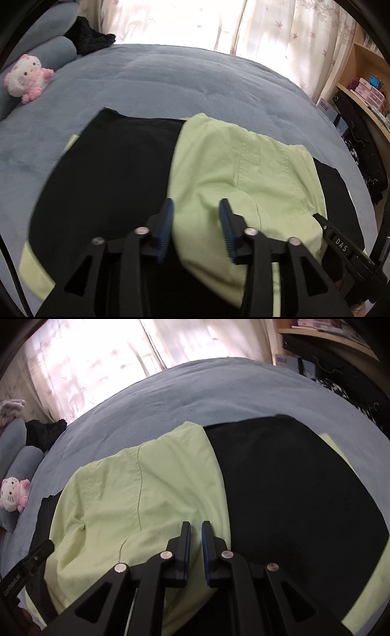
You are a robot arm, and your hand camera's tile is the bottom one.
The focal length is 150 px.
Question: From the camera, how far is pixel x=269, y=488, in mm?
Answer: approx. 127 mm

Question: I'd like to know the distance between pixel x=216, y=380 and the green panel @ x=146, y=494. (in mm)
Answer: approx. 399 mm

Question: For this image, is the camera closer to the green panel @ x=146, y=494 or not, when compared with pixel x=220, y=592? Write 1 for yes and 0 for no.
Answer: 0

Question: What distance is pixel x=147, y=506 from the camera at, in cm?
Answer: approx. 14.4 cm

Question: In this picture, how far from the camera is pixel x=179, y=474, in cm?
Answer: approx. 15.6 cm

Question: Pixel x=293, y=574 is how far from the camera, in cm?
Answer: approx. 7.9 cm

